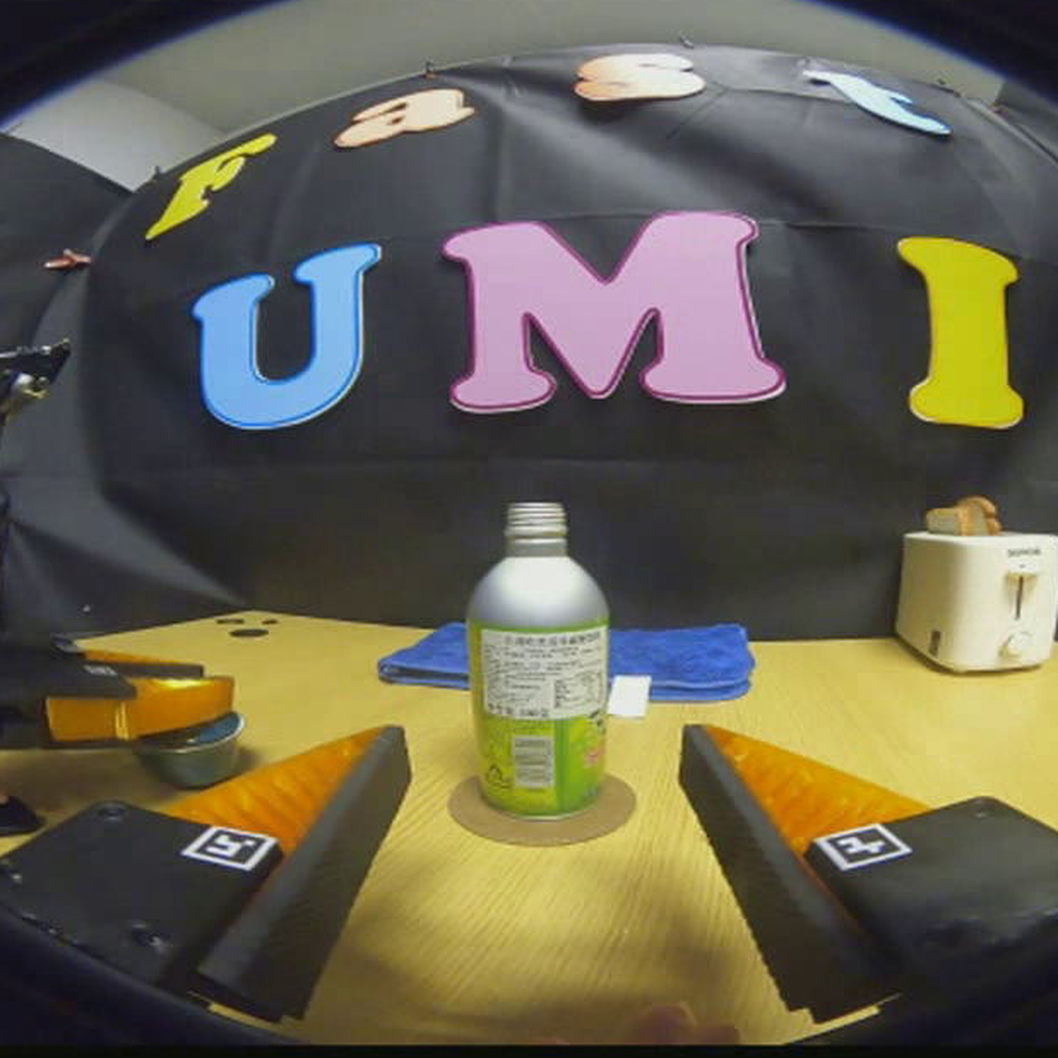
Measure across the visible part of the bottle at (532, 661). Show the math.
Physical size: about 6.6 cm
Edges: (468, 661), (610, 661)
Size in pixels = 610 - 468 = 142 px
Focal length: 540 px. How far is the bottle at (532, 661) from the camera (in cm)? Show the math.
Depth = focal length * physical size / size in pixels = 540 * 6.6 / 142 = 25.1 cm
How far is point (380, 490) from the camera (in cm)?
64.7
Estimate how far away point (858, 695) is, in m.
0.38
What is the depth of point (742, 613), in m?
0.59
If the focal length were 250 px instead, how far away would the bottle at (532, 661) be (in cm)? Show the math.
Depth = focal length * physical size / size in pixels = 250 * 6.6 / 142 = 11.6 cm
